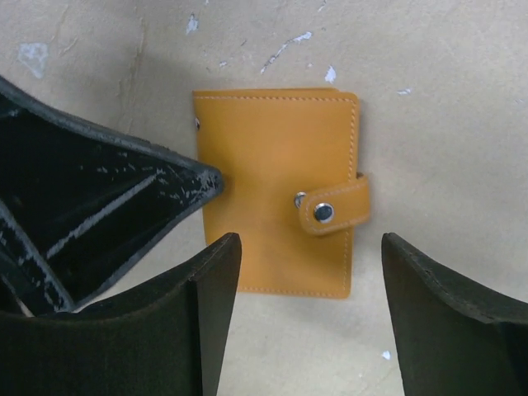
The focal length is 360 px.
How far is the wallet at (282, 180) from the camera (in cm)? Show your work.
Real span ≈ 10.5 cm
Edges: (279, 89), (287, 295)
Span in pixels = sqrt((287 - 279)^2 + (295 - 89)^2) = 206 px
Distance = focal length * real span / span in pixels = 360 * 10.5 / 206 = 18.3 cm
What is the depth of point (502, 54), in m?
0.167
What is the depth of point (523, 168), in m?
0.181
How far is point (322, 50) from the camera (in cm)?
17.1
